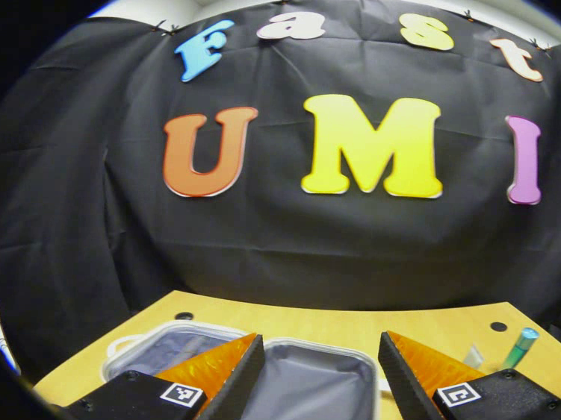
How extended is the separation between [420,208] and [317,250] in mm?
270

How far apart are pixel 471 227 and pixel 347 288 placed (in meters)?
0.366

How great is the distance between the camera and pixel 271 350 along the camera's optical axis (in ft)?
1.070

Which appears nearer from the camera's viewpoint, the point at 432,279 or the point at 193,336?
the point at 193,336

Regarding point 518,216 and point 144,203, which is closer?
point 518,216

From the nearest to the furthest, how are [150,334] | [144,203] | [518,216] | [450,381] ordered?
1. [450,381]
2. [150,334]
3. [518,216]
4. [144,203]

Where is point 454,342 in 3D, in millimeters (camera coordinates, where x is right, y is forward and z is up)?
(350, 316, -311)

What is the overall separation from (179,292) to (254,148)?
0.517 m

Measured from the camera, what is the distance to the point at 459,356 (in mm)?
269

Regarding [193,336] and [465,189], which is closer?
[193,336]

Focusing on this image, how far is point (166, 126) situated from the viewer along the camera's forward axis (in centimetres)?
65.6

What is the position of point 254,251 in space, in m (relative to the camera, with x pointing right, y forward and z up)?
(-0.068, 0.589, -0.116)

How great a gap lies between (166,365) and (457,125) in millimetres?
838

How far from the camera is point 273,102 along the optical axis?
57.0cm

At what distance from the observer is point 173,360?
0.280 metres

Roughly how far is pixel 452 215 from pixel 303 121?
447 mm

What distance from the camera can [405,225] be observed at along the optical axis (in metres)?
0.486

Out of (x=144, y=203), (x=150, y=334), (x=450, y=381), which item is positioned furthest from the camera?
(x=144, y=203)

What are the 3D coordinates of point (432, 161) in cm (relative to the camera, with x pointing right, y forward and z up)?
(34.8, 46.2, 14.2)

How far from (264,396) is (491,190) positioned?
0.703 meters

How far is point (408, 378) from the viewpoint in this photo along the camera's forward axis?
0.210ft

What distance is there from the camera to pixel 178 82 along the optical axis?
650mm

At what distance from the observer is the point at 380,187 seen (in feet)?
1.637
